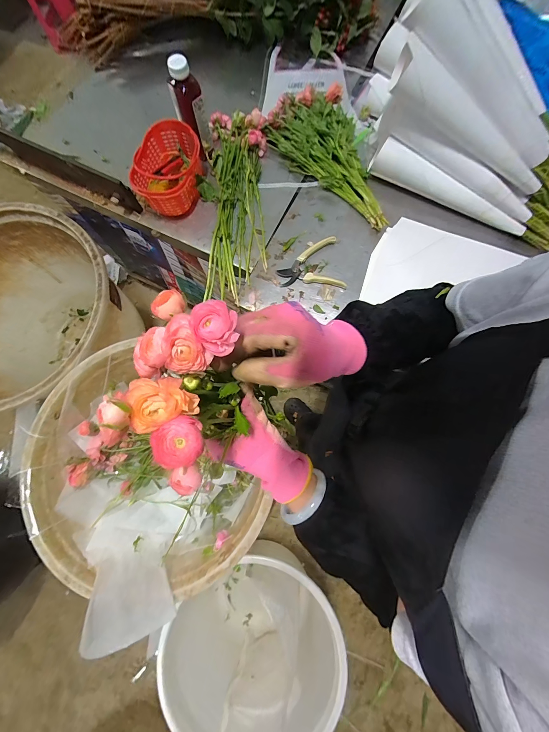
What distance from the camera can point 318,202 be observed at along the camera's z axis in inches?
29.77

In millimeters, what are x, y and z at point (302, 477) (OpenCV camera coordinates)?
(31, 122, 310)

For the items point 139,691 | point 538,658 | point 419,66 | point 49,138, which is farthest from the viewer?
point 139,691

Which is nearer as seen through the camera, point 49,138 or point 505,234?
point 505,234

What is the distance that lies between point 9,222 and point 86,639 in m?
1.373

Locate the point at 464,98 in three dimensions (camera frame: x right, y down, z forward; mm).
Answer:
(460, -647, 678)

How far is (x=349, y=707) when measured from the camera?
1.179m

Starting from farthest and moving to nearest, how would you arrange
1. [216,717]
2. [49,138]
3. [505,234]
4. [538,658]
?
[216,717]
[49,138]
[505,234]
[538,658]

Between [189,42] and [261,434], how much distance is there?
139.8 centimetres

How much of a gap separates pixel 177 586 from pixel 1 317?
1.413m

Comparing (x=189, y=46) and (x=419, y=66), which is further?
(x=189, y=46)

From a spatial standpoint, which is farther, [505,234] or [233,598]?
[233,598]

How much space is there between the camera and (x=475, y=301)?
29.8 centimetres

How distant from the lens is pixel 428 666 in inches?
7.98

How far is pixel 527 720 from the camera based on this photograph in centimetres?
15.1

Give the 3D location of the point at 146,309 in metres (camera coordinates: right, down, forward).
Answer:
(-0.729, -0.327, 1.622)

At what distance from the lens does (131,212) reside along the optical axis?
756mm

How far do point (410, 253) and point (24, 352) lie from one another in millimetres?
1741

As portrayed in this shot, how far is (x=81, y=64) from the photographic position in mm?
863

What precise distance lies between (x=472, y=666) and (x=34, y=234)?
163.5cm

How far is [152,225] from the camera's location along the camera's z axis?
0.753 metres

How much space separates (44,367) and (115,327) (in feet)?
2.215

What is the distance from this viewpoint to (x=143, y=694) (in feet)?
4.013
